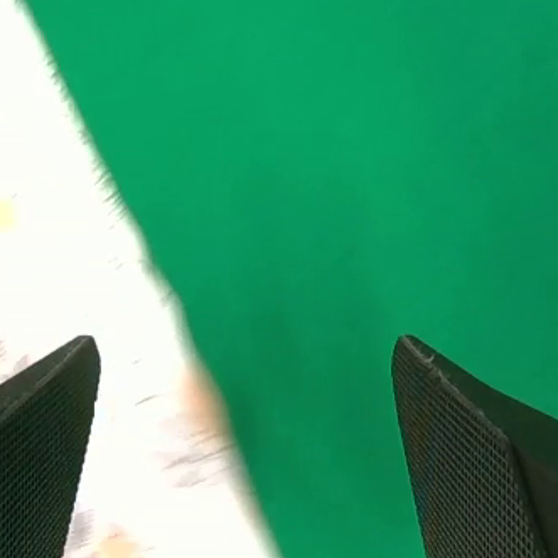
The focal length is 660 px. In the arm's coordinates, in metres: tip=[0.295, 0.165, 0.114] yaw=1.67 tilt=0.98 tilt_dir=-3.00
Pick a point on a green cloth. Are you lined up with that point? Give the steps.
Green cloth: at (457, 100)
Spot straight below the gripper: (261, 347)
Error right in the picture ~ 0.073 m
Error up in the picture ~ 0.091 m
Picture right, in the arm's axes = (cos(yaw), sin(yaw)) = (cos(1.67), sin(1.67)) = (-0.099, 0.995)
Picture up, in the arm's axes = (-sin(yaw), cos(yaw)) = (-0.995, -0.099)
Move = error right * picture right + error up * picture up = 0.073 * (-0.099, 0.995) + 0.091 * (-0.995, -0.099) = (-0.098, 0.064) m
Target = tip + move = (0.295, 0.165) + (-0.098, 0.064) = (0.197, 0.229) m
Length of the move = sqrt((-0.098)**2 + 0.064**2) = 0.117 m
Lined up (within 0.02 m)? 0.117 >= 0.02, so no
